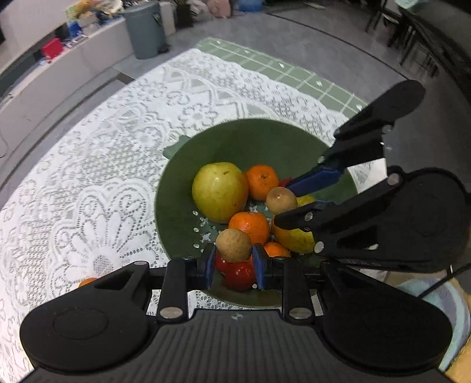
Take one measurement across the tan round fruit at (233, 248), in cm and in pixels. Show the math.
True size ≈ 2.4 cm
Endpoints: (232, 262), (235, 228)
Size in pixels = √((235 − 232)² + (262 − 228)²) = 34 px
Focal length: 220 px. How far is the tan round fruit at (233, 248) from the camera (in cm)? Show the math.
Distance from the camera = focal length × true size / size in pixels = 220 × 2.4 / 34 = 15.5 cm
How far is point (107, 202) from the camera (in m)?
0.284
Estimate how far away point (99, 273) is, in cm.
23.6
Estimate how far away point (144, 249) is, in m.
0.256
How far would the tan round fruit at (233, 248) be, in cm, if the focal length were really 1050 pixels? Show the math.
Distance from the camera = focal length × true size / size in pixels = 1050 × 2.4 / 34 = 74.1 cm
